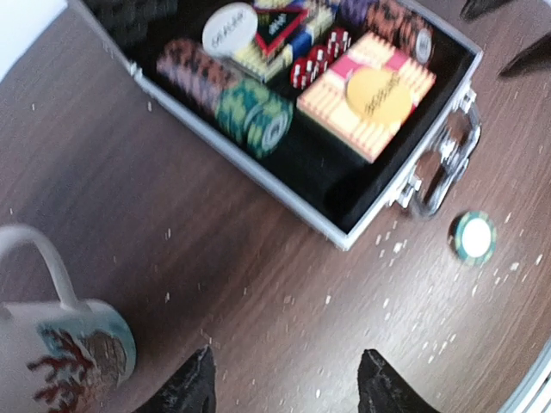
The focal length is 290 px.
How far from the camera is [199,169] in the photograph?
21.1 centimetres

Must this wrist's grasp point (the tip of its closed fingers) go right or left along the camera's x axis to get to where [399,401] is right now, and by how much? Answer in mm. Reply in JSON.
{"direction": "right", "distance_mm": 29}

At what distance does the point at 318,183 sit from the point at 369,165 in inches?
1.51

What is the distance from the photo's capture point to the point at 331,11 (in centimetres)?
19.8

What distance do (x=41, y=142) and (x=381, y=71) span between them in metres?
0.329

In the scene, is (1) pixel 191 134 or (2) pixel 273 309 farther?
(1) pixel 191 134

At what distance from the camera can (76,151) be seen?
0.221 metres

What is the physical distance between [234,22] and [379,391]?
0.783ft

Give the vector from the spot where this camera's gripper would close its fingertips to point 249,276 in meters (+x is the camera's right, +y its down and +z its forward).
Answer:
(-0.024, -0.010, 0.105)

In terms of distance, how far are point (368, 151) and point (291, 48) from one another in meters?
0.098

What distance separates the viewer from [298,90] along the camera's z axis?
205mm

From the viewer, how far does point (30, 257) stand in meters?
0.210

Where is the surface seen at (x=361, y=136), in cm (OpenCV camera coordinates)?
(5.1, -5.1, 18.1)

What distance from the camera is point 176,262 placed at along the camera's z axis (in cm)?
20.2

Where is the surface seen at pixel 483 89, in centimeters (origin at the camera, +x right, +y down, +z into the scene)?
(18.6, -11.6, 20.8)

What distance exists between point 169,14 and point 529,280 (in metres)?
0.375

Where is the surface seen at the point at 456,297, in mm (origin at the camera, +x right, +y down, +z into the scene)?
(131, 62, 186)

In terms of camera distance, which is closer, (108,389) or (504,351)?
(108,389)

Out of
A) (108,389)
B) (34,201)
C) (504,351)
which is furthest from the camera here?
(34,201)

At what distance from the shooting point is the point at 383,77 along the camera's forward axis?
182mm

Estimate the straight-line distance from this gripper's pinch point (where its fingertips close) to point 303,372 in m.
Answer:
0.111

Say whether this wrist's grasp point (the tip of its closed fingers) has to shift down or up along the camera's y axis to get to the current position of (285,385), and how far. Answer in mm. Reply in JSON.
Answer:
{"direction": "down", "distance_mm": 71}

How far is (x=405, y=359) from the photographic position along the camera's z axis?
183 millimetres

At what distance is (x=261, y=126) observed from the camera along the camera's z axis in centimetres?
16.8

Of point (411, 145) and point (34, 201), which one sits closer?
point (411, 145)

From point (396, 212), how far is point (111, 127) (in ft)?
0.816

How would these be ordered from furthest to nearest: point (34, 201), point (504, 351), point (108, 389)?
point (34, 201)
point (504, 351)
point (108, 389)
